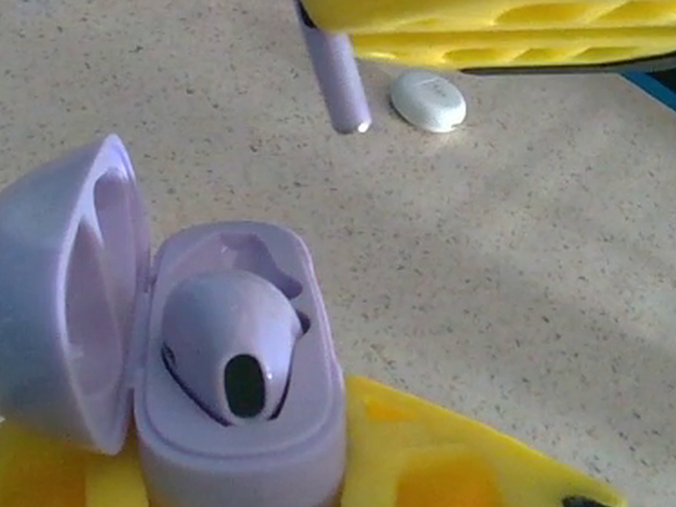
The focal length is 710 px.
**Determine the physical width of the earbud at (231, 330).**
13mm

**From this vantage point, how far off is the lavender plastic case at (53, 290)?**
57mm

**What is the distance between the camera and the earbud at (231, 330)?**
62mm

**In the actual world, the lavender plastic case at (53, 290) is how far from the earbud at (231, 330)?**
16mm

